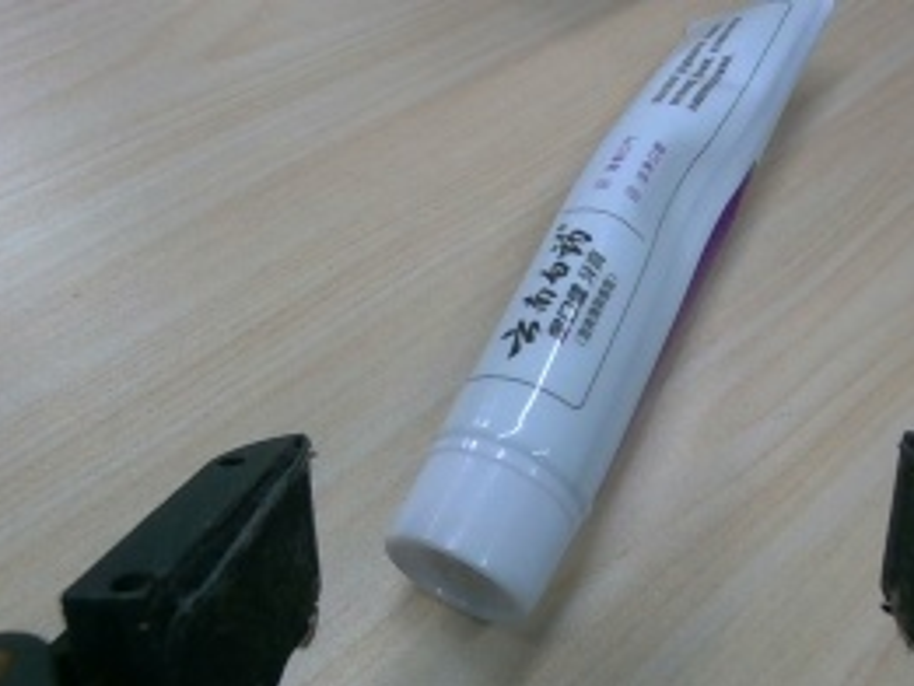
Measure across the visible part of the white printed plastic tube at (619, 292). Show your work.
Real size ≈ 3.0 cm
Opposite edges: (541, 252), (675, 321)
Size in pixels = √((675 − 541)² + (321 − 252)²) = 151 px
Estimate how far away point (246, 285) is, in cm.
17.1
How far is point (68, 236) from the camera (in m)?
0.175
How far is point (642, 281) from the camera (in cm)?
14.6
